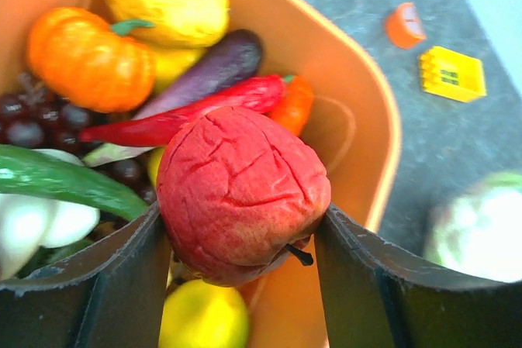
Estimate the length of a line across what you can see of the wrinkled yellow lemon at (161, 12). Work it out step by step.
Physical span: about 8.6 cm
Opposite edges: (111, 12), (228, 12)
Span in the image = 228 - 111 = 117 px
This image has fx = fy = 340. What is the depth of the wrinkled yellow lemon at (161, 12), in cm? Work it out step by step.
Depth = focal length * physical span / span in the image = 340 * 8.6 / 117 = 25.0 cm
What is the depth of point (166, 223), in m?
0.119
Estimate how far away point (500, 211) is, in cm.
31.9
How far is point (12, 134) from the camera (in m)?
0.220
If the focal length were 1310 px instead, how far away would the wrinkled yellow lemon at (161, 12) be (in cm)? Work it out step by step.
Depth = focal length * physical span / span in the image = 1310 * 8.6 / 117 = 96.3 cm
